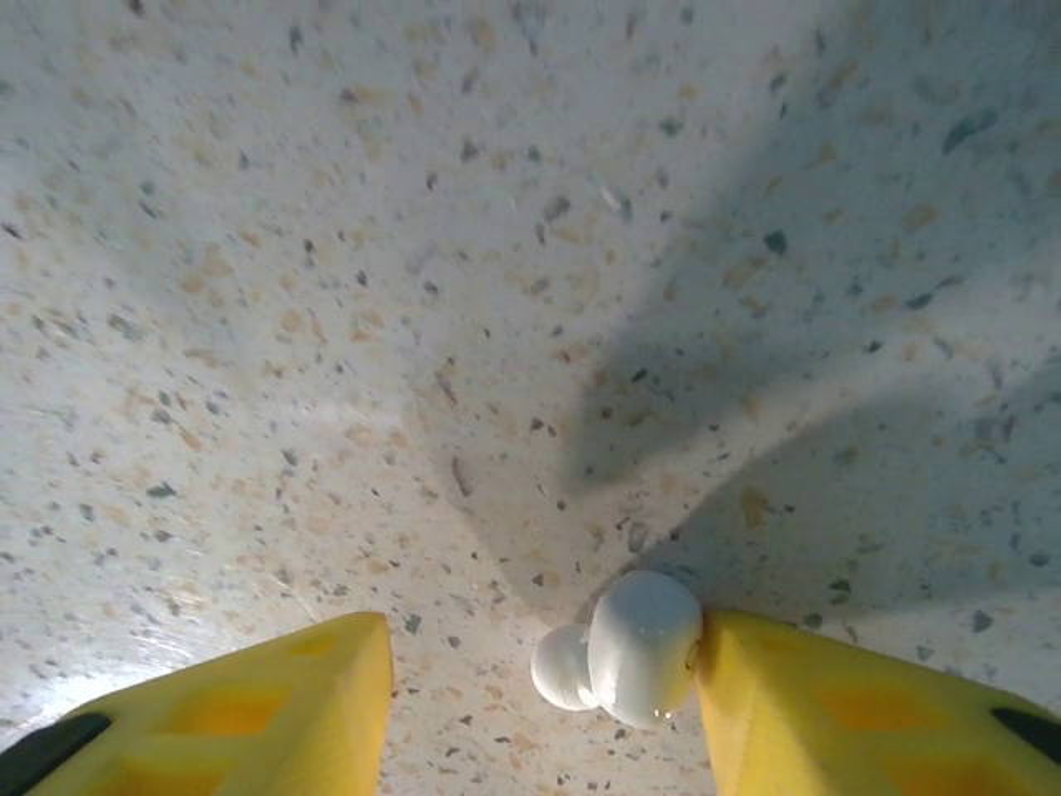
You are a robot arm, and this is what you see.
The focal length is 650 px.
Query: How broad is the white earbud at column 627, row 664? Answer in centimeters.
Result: It's about 2.1 cm across.
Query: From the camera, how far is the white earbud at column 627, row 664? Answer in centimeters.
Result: About 8.8 cm.
